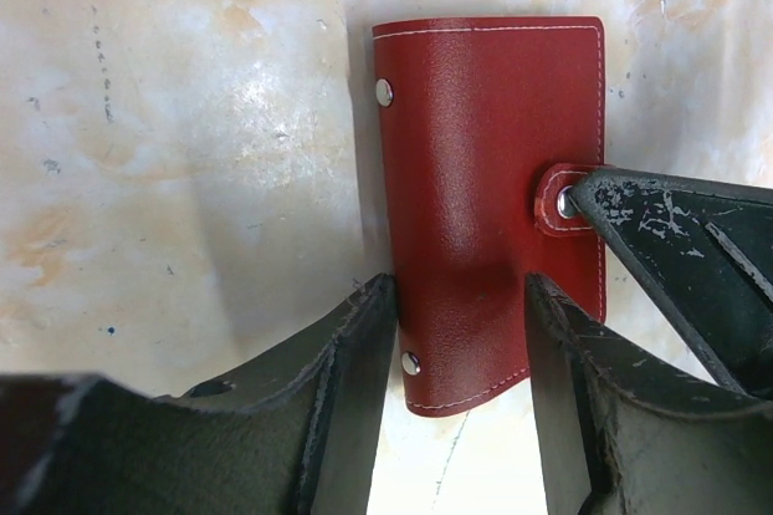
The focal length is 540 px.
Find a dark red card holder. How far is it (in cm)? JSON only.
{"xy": [490, 82], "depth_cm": 14.0}
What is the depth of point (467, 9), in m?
0.153
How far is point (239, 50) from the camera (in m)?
0.119
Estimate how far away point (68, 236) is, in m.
0.107
